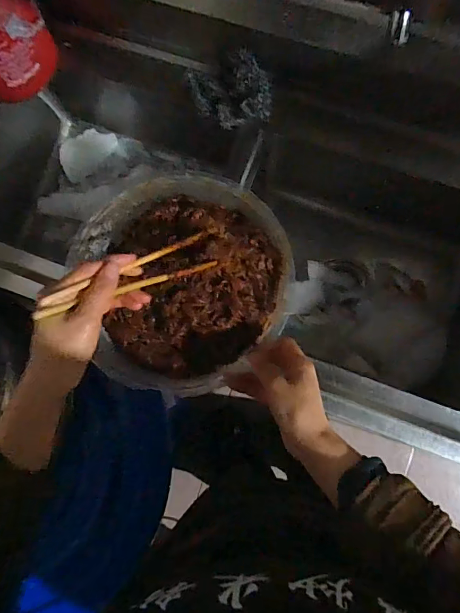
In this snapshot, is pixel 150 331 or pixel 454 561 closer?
pixel 454 561

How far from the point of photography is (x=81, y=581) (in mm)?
635

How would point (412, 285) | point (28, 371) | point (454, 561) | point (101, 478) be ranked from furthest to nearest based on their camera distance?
1. point (412, 285)
2. point (101, 478)
3. point (28, 371)
4. point (454, 561)

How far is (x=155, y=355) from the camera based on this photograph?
54.1cm

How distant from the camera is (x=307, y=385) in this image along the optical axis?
0.427 meters

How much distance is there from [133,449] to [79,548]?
165 millimetres

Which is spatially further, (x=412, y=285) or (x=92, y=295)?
(x=412, y=285)

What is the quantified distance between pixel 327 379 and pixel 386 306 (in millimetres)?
275

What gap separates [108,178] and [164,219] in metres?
0.388

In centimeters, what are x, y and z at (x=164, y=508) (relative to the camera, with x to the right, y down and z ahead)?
(-10.7, 33.1, 68.1)

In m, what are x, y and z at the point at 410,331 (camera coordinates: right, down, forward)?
(0.329, 0.045, 0.755)

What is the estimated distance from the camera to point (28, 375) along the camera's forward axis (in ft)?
1.190

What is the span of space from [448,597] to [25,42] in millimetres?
810

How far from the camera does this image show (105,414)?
0.704 m

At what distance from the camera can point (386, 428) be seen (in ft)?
1.866

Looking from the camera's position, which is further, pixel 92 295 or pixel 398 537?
pixel 92 295

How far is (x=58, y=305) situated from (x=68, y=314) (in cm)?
1.2

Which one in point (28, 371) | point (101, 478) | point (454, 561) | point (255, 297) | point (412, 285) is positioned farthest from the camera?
point (412, 285)

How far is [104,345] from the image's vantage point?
0.567m

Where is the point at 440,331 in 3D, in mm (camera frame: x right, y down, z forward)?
(373, 44, 736)

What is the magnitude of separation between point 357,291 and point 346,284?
2.5 centimetres

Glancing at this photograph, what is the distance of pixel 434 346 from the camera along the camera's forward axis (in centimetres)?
73.0

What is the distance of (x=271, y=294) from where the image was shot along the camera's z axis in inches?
20.88
